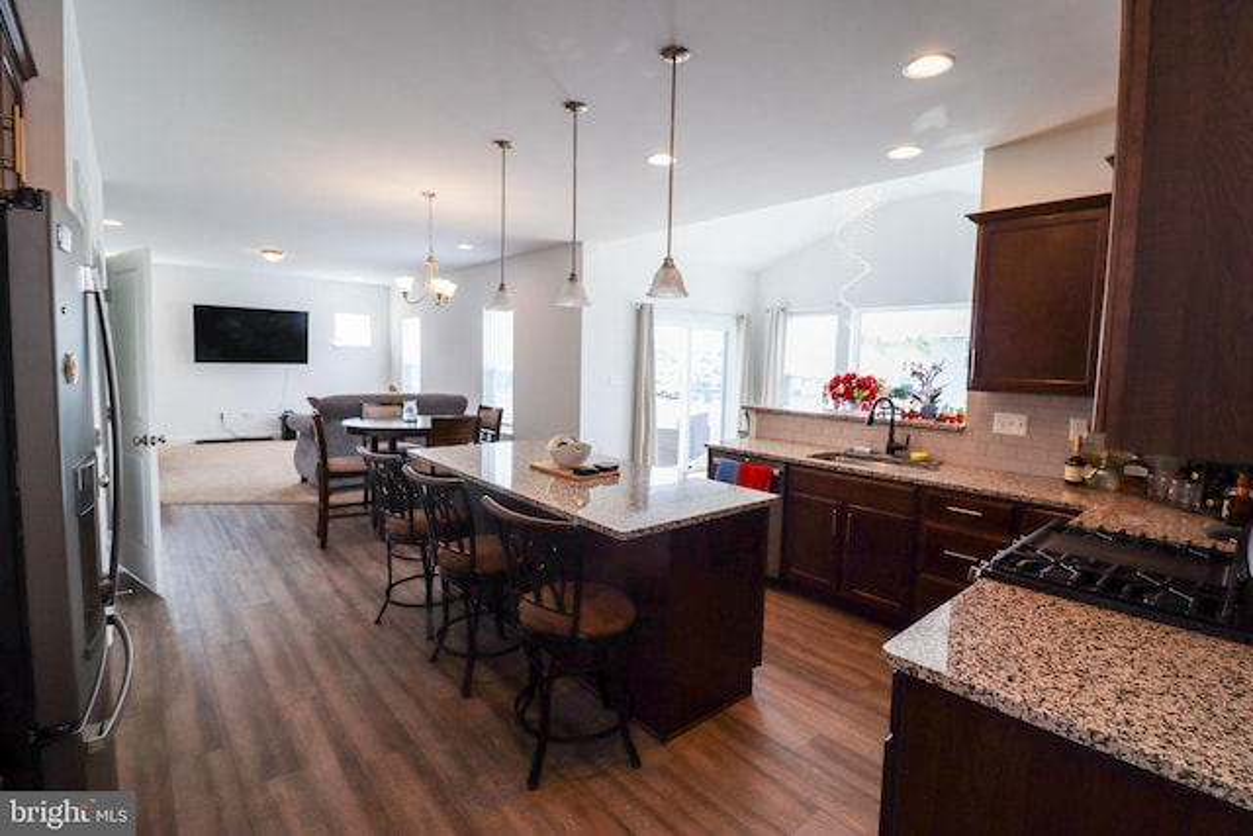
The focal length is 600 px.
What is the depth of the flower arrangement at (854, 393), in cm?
386.9
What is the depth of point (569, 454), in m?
2.969
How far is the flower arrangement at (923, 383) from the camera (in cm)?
412.9
